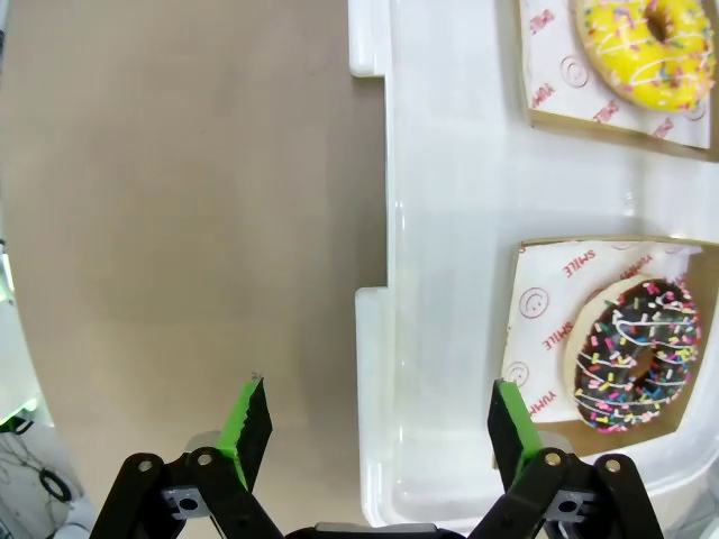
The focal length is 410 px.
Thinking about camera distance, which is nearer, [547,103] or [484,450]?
[547,103]

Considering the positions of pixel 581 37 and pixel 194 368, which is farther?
pixel 194 368

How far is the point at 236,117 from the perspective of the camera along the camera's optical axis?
197mm

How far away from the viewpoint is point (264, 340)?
0.23m

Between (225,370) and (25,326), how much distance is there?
17.4 centimetres

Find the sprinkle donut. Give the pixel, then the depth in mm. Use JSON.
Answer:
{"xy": [635, 357], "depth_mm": 178}

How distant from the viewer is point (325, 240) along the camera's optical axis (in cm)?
21.5

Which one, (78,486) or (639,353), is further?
(78,486)

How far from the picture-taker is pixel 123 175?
20.6 cm

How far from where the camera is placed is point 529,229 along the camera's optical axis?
7.99 inches

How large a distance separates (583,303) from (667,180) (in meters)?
0.09

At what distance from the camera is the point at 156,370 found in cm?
24.0

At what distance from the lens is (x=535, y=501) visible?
7.5cm

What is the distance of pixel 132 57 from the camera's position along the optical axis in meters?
0.19

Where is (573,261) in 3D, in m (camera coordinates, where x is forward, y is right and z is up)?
(0.206, 0.118, 0.010)

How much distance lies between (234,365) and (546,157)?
214 mm

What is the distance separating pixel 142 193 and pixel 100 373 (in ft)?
0.44

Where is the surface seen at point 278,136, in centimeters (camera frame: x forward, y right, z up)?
(20.0, -4.3, 7.4)
